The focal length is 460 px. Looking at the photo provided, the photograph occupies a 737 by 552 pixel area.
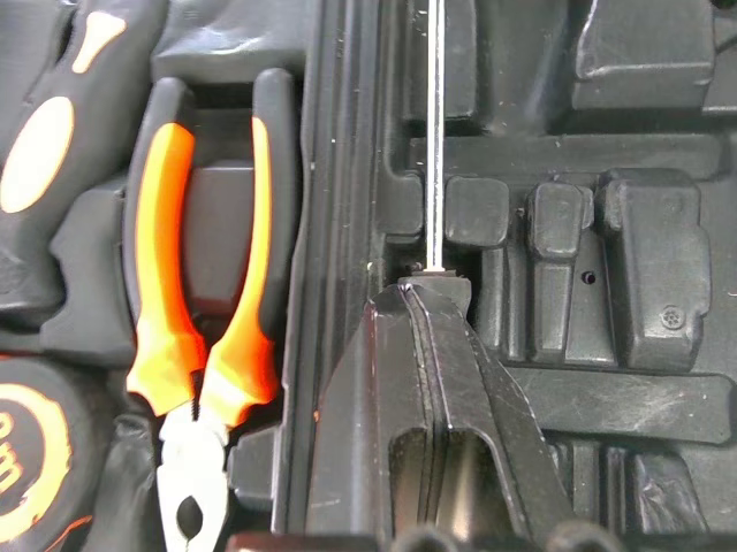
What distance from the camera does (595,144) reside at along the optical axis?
13.3cm

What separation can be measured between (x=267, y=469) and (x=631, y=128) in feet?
0.45

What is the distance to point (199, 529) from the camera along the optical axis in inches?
4.76

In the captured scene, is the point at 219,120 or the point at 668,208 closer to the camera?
the point at 668,208

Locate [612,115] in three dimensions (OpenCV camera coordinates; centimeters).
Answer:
(6.8, -4.6, 12.5)

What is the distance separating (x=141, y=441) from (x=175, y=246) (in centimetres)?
5.6

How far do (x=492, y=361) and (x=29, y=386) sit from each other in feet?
0.42

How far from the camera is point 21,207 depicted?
13.4cm

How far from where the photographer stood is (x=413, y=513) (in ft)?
0.20

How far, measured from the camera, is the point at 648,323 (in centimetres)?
11.0

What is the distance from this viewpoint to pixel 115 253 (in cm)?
13.2

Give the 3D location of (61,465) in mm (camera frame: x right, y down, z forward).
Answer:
(-83, 50, 122)

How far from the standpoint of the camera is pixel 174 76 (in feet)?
0.46

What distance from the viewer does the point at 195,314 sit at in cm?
13.6

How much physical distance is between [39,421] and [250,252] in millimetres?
74

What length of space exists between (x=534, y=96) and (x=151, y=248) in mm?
120

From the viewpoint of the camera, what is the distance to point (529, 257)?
11.9cm

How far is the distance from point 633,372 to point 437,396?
81 millimetres

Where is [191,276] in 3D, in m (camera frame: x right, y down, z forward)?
(-0.052, -0.001, 0.135)
